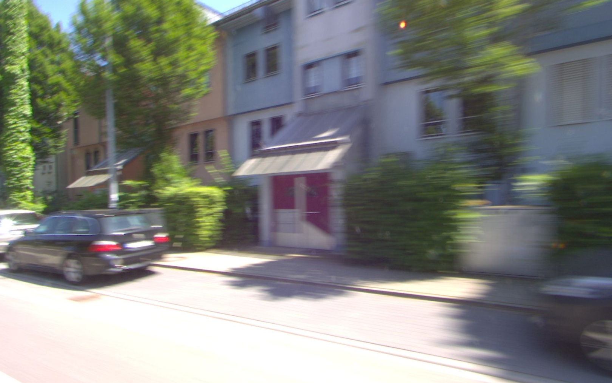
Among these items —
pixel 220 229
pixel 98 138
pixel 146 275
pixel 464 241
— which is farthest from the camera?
pixel 98 138

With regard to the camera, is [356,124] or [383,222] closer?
[383,222]

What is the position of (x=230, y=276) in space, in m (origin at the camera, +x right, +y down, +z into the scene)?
(-1.64, 1.77, 7.97)

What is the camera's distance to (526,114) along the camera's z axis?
1020 cm

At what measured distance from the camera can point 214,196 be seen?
1134 centimetres

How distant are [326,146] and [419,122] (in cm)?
346

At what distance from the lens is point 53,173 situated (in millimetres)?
27335

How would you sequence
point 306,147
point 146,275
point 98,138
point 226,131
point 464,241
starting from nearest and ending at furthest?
point 464,241 < point 146,275 < point 306,147 < point 226,131 < point 98,138

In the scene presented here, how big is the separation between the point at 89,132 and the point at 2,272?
17.2 meters

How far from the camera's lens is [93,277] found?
834 centimetres

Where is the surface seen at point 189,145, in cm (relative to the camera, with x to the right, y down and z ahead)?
(-580, -220, 1859)

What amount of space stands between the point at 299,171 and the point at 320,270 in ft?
12.3

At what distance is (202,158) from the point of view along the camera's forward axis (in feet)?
59.0

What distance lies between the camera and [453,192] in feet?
23.1

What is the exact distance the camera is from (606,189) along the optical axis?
577 centimetres

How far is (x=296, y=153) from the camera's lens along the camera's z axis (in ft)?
36.2

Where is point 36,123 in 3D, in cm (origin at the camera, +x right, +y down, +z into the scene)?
(-1348, -325, 1856)

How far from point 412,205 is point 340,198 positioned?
1774 millimetres

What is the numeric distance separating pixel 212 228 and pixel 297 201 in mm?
2721

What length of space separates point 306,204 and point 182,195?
3.76m

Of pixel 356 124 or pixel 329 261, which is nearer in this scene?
pixel 329 261

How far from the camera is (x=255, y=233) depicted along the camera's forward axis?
13.0m

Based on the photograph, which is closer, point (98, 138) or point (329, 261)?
point (329, 261)
